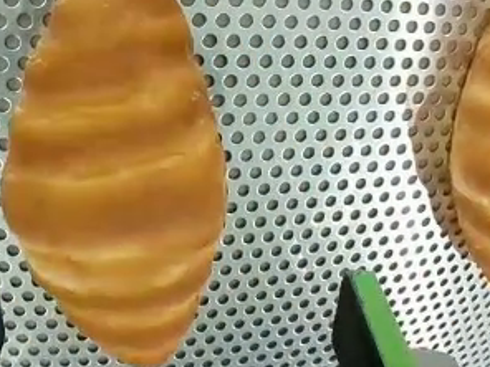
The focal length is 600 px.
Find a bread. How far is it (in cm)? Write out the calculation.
Location: (113, 181)
Edge pixels: (10, 137), (224, 169)
Size in the image = √((224 − 10)² + (169 − 137)²) = 216 px
Actual size ≈ 6.3 cm
Distance from the camera = focal length × actual size ÷ size in the image = 600 × 6.3 ÷ 216 = 17.5 cm
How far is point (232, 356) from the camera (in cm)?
24.4
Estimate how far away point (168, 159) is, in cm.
16.3
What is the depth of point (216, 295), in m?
0.232
